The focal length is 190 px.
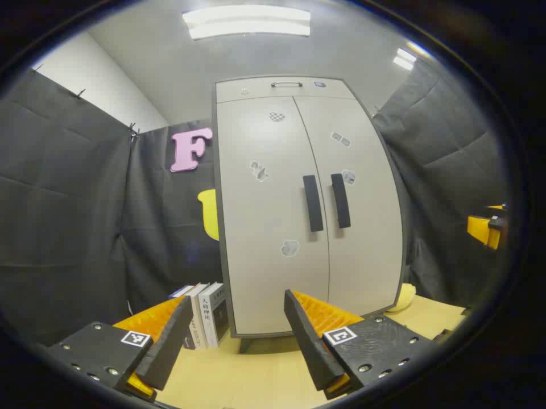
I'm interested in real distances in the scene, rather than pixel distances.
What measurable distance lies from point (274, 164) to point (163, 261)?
0.877 meters

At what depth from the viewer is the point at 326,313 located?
0.105 m

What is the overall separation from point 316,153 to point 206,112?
2535 mm

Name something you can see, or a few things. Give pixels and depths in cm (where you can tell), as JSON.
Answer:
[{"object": "narrow drawer", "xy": [286, 89], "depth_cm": 55.6}, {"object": "wooden table", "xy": [242, 380]}]

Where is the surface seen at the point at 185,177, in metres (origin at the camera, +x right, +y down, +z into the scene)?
(-0.511, -0.185, 0.969)

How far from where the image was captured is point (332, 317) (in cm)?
9.7

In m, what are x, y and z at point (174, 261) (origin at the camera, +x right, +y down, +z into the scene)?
(-0.541, 0.371, 0.874)

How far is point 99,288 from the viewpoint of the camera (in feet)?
1.626

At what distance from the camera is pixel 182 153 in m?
1.003

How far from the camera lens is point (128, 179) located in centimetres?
88.3

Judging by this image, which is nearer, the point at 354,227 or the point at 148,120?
the point at 354,227

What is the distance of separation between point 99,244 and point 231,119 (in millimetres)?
931

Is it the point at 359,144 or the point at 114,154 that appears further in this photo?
the point at 114,154

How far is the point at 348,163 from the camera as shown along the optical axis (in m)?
0.508

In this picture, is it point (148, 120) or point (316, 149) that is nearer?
point (316, 149)

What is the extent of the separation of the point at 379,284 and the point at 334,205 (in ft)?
1.068

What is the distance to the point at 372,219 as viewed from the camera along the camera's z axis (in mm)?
483

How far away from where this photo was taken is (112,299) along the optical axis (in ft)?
1.821
